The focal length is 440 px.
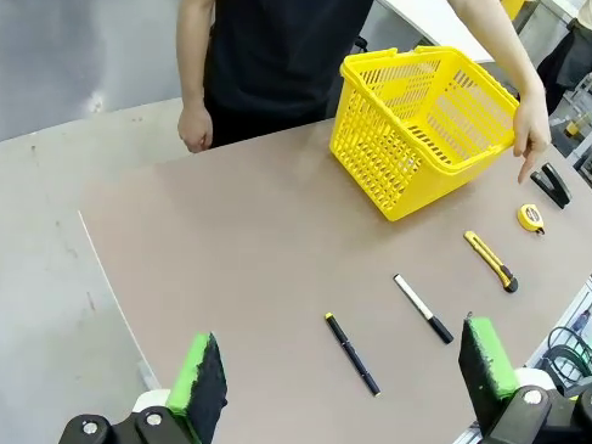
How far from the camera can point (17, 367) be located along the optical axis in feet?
3.825

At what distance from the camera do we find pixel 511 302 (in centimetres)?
73.3

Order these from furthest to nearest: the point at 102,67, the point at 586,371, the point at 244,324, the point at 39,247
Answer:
the point at 102,67 > the point at 39,247 > the point at 586,371 > the point at 244,324

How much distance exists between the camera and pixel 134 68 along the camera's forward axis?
2.110 m

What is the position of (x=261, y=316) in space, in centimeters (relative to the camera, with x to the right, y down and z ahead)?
(-4.6, 12.8, 58.6)

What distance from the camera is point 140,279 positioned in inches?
22.17

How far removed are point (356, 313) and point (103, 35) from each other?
7.509ft

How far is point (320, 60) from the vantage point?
0.808 meters

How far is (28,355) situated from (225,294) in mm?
1042

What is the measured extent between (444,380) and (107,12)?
2677 mm

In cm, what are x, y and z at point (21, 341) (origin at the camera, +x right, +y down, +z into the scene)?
(-90.0, 39.9, 121.6)

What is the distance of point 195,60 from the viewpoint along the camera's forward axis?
741 mm

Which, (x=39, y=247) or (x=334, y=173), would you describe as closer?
(x=334, y=173)

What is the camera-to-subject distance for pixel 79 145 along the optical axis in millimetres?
1723

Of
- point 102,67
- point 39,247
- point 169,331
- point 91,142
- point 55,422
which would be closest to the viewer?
point 169,331

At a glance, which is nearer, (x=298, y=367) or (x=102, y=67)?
(x=298, y=367)

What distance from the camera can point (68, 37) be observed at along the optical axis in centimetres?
210.6

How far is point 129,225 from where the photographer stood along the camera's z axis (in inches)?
23.74

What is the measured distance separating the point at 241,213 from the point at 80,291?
39.62 inches

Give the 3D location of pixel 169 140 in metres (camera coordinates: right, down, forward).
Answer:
(-0.566, -0.358, 1.888)

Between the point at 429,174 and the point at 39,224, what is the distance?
4.721 ft

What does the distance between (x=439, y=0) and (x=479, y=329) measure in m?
1.774

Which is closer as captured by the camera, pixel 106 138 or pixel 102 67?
pixel 106 138
